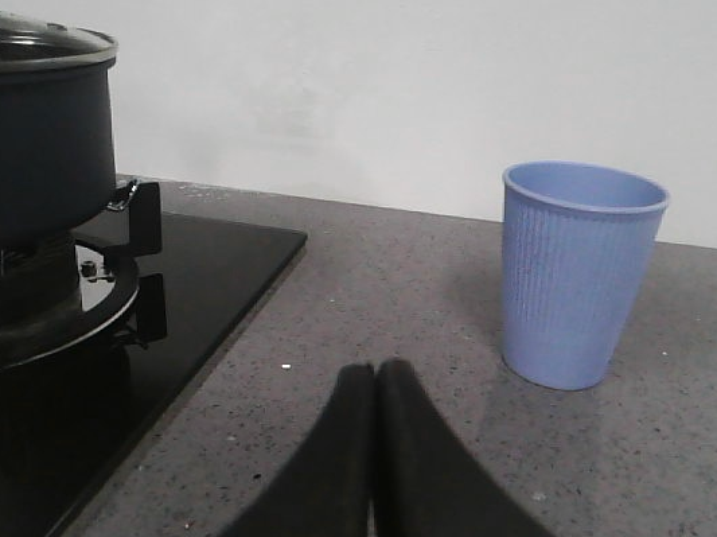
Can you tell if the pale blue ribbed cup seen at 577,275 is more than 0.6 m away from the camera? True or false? False.
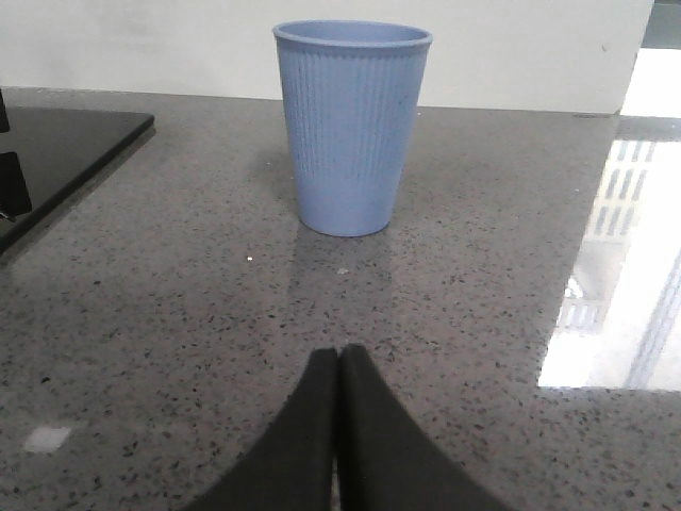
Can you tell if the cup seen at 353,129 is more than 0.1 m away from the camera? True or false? True.
